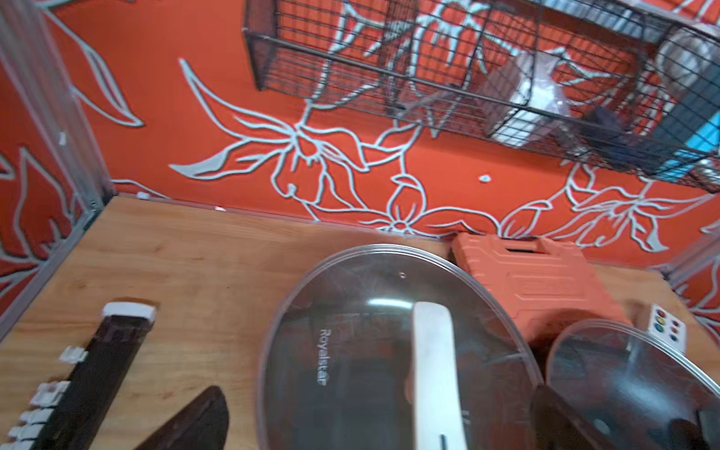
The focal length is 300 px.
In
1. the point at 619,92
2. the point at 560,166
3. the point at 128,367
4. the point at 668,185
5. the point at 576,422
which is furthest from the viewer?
the point at 668,185

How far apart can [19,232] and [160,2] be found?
1.039 feet

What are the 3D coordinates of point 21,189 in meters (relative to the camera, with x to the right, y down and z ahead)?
(-0.410, -0.040, 0.392)

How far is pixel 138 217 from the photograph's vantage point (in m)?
0.48

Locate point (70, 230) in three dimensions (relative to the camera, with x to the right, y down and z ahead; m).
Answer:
(-0.422, 0.008, 0.468)

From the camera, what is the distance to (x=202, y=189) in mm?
524

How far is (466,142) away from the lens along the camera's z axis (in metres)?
0.48

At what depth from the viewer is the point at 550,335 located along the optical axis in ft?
1.38

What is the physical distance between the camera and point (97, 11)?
357mm

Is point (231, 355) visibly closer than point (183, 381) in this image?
No

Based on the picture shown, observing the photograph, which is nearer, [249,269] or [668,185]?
[249,269]

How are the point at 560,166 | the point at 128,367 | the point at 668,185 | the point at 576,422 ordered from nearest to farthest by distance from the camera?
the point at 576,422, the point at 128,367, the point at 560,166, the point at 668,185

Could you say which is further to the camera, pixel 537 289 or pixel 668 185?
pixel 668 185

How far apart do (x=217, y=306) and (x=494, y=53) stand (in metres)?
0.47

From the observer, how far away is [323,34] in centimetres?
35.9

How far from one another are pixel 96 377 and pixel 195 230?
21.2 centimetres

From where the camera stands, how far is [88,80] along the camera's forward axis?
407mm

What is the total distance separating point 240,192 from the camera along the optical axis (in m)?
0.53

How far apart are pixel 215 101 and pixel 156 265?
22.7cm

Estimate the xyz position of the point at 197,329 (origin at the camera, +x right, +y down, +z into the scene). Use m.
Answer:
(-0.201, 0.122, 0.390)

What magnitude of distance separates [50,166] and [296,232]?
0.32 metres

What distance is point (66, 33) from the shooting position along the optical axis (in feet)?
1.21

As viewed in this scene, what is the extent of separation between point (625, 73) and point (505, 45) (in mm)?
183
